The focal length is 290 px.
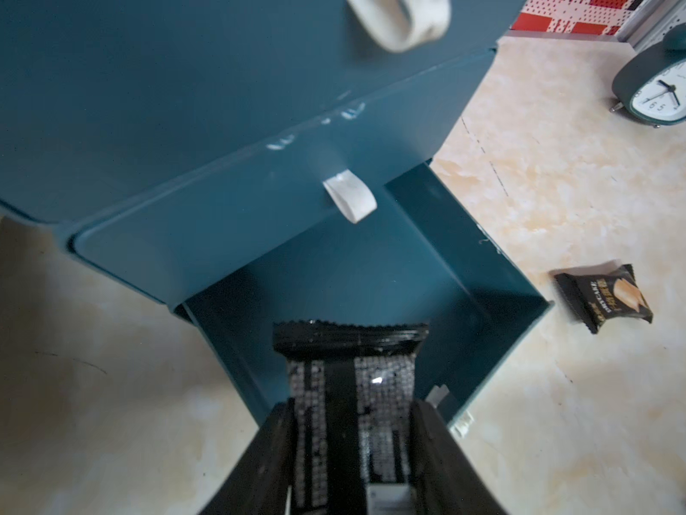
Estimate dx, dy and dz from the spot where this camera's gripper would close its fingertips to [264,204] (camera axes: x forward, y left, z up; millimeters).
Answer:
(23, 35, 70)

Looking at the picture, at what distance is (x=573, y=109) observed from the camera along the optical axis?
1.210ft

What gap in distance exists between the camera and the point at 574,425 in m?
0.227

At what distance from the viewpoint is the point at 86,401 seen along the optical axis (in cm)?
19.0

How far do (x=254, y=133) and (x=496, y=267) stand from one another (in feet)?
0.624

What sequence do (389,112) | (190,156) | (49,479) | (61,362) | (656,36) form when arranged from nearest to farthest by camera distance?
(190,156)
(389,112)
(49,479)
(61,362)
(656,36)

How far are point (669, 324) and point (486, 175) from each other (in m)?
0.221

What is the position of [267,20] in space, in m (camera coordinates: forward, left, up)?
(0.064, 0.017, 0.049)

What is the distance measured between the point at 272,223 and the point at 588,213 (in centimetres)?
34.9

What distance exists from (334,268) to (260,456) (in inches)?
6.78

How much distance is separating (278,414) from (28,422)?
0.203 m

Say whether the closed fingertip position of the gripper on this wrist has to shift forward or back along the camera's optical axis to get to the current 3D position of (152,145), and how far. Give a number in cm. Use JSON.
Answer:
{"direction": "back", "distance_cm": 2.5}

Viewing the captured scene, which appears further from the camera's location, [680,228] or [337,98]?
[680,228]

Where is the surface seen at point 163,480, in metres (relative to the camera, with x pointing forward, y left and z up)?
(0.181, 0.110, -0.128)

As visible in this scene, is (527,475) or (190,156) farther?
(527,475)

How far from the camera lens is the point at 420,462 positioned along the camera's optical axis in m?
0.079

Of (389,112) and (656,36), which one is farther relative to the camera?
(656,36)

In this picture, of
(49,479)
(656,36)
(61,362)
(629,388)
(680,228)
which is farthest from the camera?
(656,36)

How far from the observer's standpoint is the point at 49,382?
191 mm

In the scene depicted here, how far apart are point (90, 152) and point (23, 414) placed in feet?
0.710

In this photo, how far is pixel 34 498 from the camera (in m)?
0.171

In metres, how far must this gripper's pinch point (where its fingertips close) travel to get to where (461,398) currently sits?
0.099

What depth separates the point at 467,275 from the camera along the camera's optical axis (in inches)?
9.38

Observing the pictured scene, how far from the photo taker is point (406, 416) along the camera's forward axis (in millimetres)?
91

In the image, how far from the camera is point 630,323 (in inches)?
10.53

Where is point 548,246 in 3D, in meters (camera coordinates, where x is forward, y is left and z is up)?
(0.285, -0.207, 0.010)

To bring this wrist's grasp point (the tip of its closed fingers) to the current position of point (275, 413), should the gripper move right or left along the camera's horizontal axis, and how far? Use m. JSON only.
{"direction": "left", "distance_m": 0.023}
